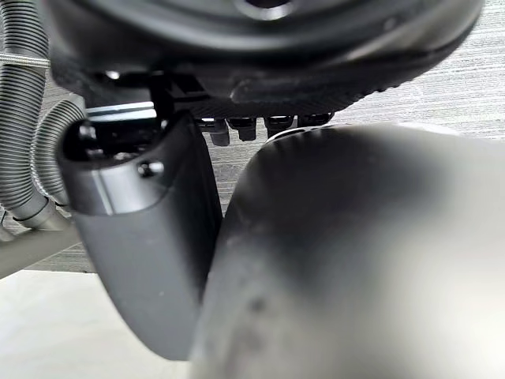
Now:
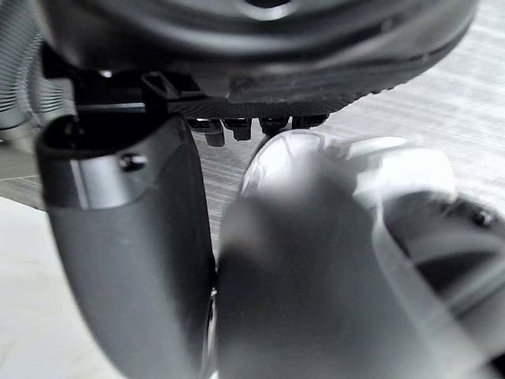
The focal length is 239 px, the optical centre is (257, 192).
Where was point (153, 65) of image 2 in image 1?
on the gripper
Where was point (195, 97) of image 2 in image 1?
on the gripper
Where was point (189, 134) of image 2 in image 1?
on the gripper
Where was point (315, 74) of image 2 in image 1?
on the gripper
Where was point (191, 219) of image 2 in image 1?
on the gripper
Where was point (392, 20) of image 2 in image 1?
on the gripper
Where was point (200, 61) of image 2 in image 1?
on the gripper
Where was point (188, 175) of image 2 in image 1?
on the gripper
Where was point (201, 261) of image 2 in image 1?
on the gripper
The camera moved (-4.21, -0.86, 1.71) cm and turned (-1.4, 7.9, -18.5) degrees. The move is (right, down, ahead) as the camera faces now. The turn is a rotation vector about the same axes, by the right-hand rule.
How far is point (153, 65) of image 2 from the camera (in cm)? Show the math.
Same point in image 1: it moves with the camera, so can't triangulate
Depth ≈ 5.1 cm
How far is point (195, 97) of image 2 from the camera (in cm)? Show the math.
Same point in image 1: it moves with the camera, so can't triangulate
Depth ≈ 6.2 cm
